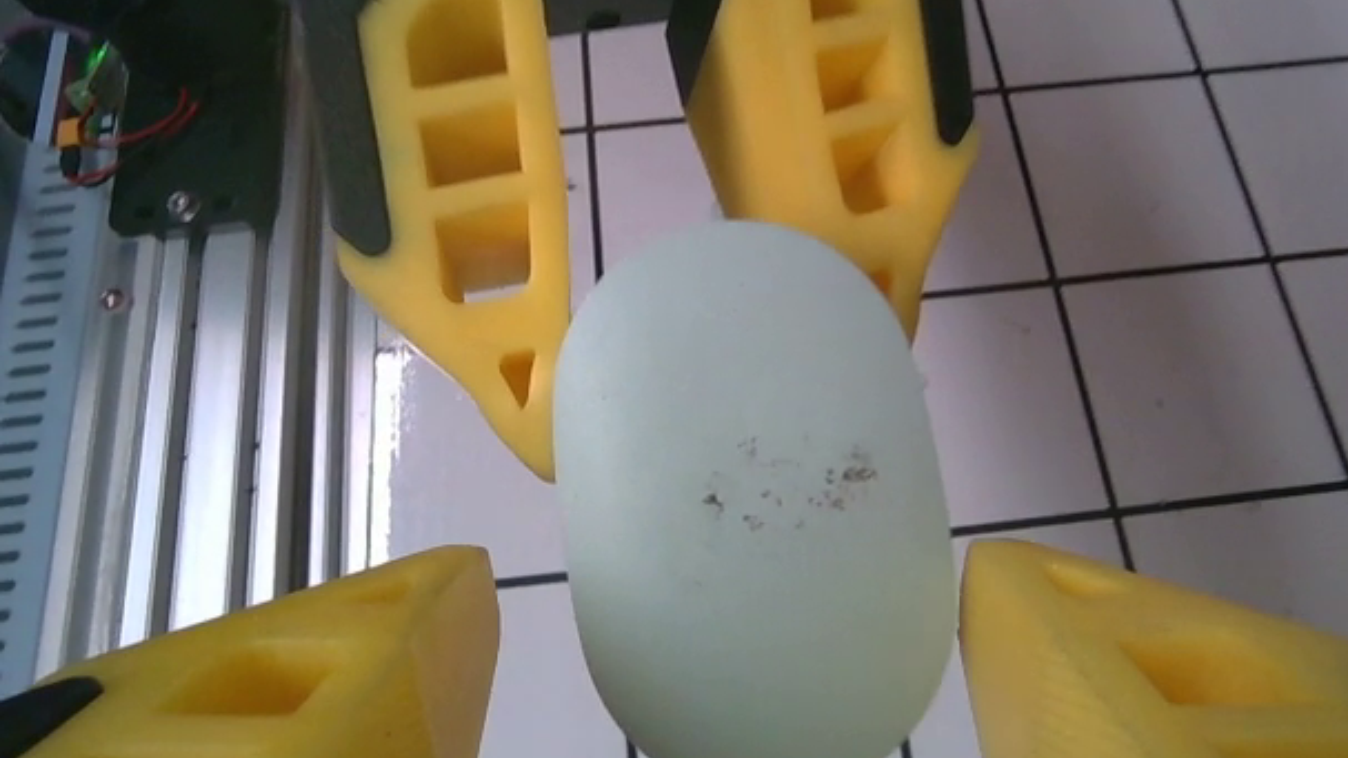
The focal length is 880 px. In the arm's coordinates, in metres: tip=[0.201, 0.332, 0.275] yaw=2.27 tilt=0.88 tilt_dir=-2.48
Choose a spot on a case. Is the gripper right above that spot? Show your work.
Case: pixel (745, 545)
Where the gripper would land: (729, 591)
Error right in the picture ~ 0.001 m
Error up in the picture ~ 0.003 m
Picture right, in the arm's axes = (cos(yaw), sin(yaw)) = (cos(2.27), sin(2.27)) = (-0.644, 0.765)
Picture up, in the arm's axes = (-sin(yaw), cos(yaw)) = (-0.765, -0.644)
Move = error right * picture right + error up * picture up = 0.001 * (-0.644, 0.765) + 0.003 * (-0.765, -0.644) = (-0.003, -0.001) m
Goal = tip + move = (0.201, 0.332) + (-0.003, -0.001) = (0.198, 0.331) m
Distance to move = sqrt((-0.003)**2 + (-0.001)**2) = 0.003 m
Lined up (within 0.02 m)? 0.003 < 0.02, so yes
